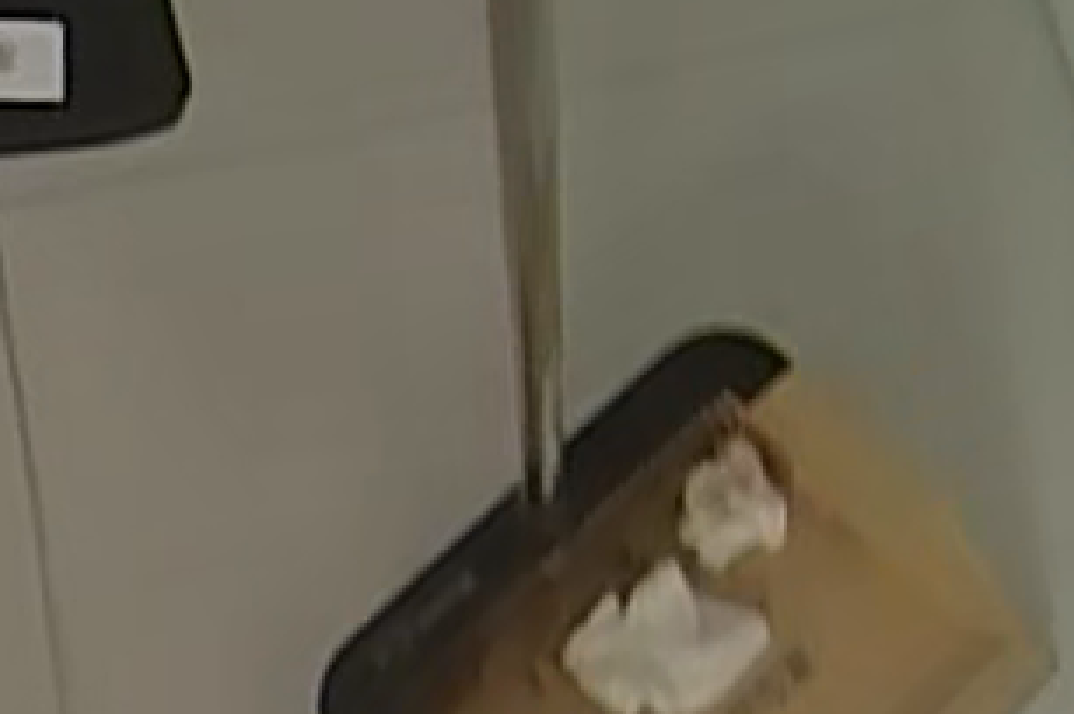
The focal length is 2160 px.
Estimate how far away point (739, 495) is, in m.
1.07
